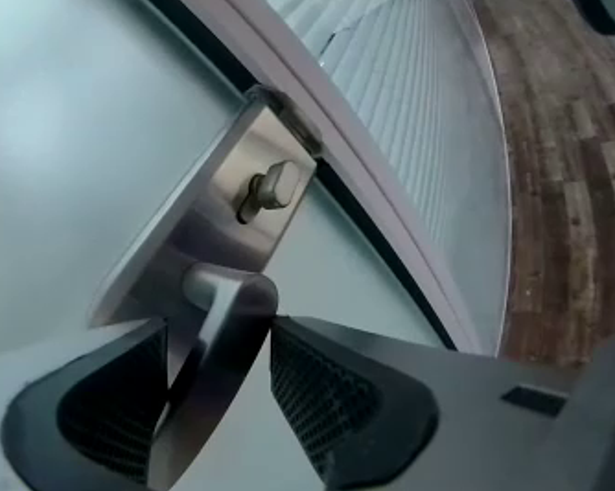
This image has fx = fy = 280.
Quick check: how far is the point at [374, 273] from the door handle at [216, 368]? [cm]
roughly 21.4 centimeters
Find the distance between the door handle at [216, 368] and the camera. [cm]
roughly 9.2 centimeters
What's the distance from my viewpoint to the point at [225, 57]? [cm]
roughly 14.2 centimeters
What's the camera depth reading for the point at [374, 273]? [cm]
roughly 28.4 centimeters
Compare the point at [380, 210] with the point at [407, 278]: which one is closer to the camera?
the point at [380, 210]
